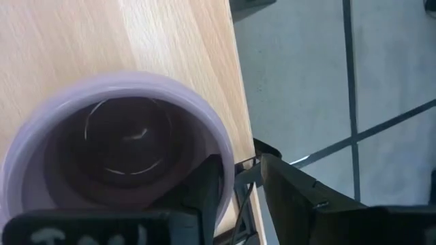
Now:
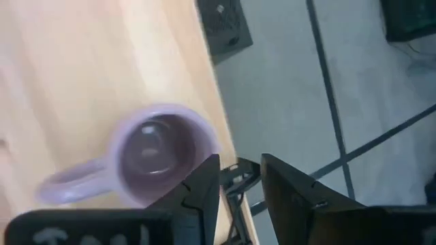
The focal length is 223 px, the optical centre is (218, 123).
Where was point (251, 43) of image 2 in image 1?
[274, 0]
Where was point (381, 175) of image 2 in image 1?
[389, 158]
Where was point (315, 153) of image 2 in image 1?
[325, 130]
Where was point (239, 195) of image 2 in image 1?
[248, 185]
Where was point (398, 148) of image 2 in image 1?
[412, 131]
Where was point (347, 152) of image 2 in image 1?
[358, 131]
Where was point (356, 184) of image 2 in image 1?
[363, 164]
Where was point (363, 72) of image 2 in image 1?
[391, 46]
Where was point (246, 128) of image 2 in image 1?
[256, 99]
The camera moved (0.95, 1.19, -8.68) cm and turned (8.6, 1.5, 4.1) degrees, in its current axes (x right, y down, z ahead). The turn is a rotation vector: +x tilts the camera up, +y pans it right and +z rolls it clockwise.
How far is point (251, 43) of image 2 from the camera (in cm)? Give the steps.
Match in image 1: (274, 0)
Lens distortion: small
Without the rotation = (274, 0) rotated by (-8.6, -1.5, -4.1) degrees = (257, 38)
Shift in x = 257 - 251 = 6 px, too small to triangulate
Estimated depth ≈ 82.2 cm
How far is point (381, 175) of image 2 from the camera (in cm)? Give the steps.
Match in image 1: (389, 158)
Lens distortion: small
Without the rotation = (389, 158) rotated by (-8.6, -1.5, -4.1) degrees = (388, 180)
Shift in x = 388 - 381 = 7 px, too small to triangulate
Estimated depth ≈ 220.9 cm
